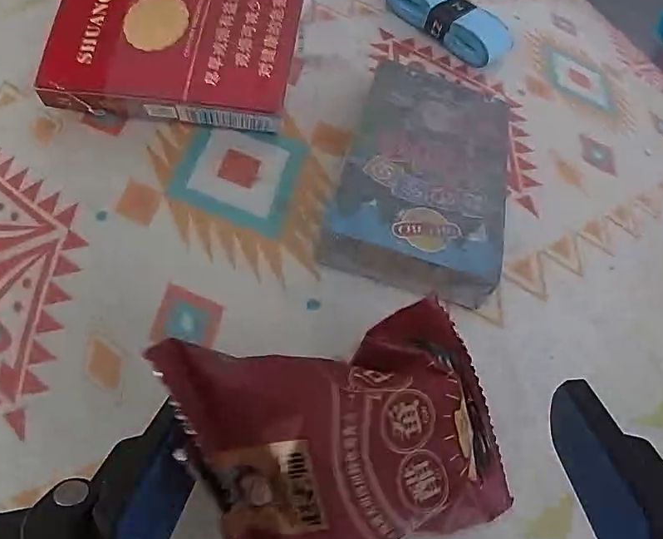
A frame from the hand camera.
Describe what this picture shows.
A gripper's two dark fingers are on either side of a dark red snack packet, with a blue box, a red box and a light blue roll lying beyond it.
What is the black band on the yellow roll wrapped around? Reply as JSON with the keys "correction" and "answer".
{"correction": "The roll is light blue, not yellow.", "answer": "The black band is wrapped around the light blue roll."}
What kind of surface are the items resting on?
A patterned, light-coloured tablecloth
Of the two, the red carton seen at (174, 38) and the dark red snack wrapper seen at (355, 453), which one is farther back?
the red carton
